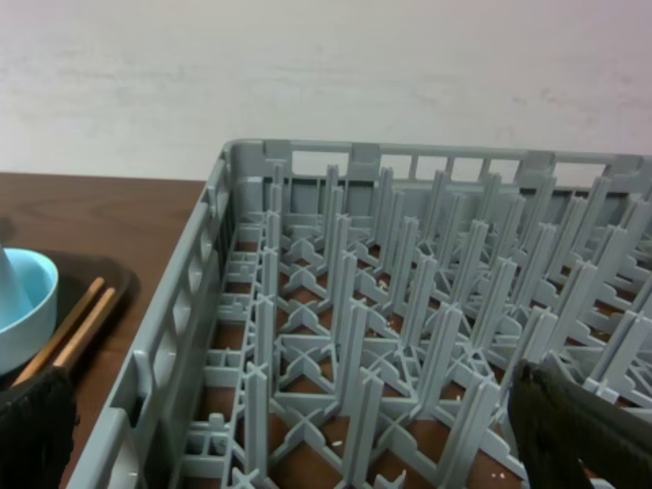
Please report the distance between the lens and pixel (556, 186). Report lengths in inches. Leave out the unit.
19
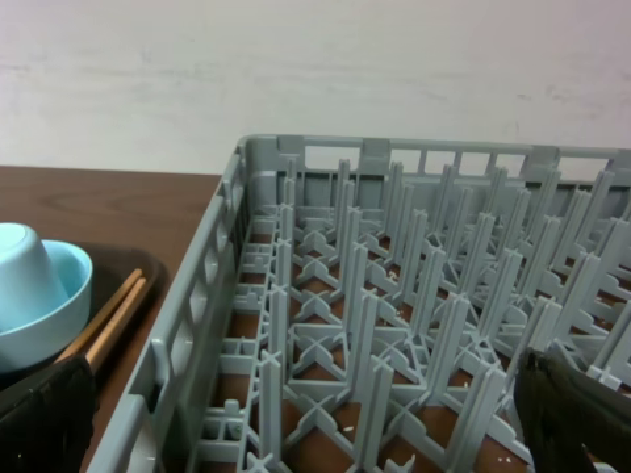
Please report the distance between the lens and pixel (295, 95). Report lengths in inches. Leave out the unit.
22
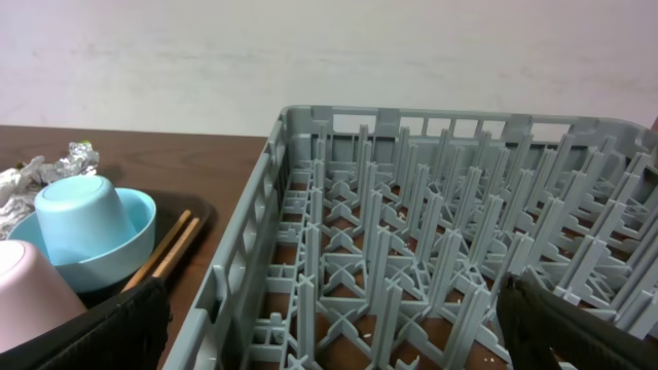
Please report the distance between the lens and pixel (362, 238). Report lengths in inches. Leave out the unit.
15
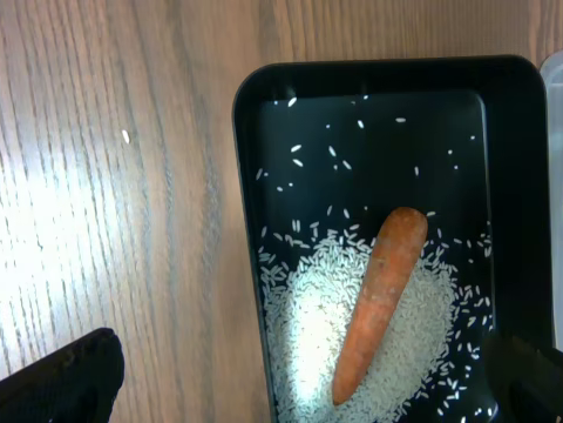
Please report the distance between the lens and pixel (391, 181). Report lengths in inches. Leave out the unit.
10
